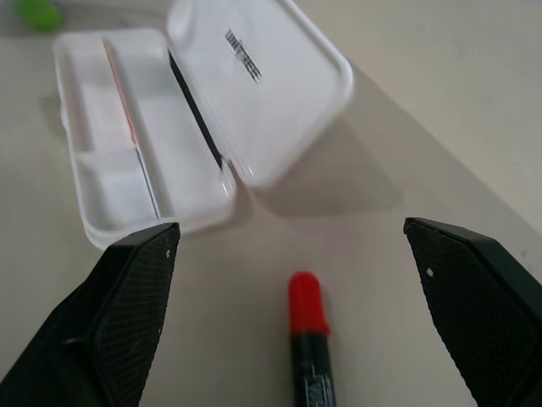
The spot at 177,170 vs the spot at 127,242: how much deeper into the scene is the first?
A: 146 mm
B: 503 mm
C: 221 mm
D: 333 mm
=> A: 146 mm
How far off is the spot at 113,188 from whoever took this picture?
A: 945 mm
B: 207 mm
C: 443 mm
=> B: 207 mm
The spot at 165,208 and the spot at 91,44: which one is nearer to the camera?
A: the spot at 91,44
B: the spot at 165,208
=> B: the spot at 165,208
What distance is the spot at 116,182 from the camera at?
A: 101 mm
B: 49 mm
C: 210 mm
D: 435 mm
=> C: 210 mm
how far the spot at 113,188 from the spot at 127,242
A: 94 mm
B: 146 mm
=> B: 146 mm
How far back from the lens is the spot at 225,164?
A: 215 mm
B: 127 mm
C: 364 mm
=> A: 215 mm
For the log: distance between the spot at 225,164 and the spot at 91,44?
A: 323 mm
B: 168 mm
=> B: 168 mm
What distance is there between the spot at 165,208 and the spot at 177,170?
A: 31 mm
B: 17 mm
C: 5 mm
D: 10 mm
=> A: 31 mm
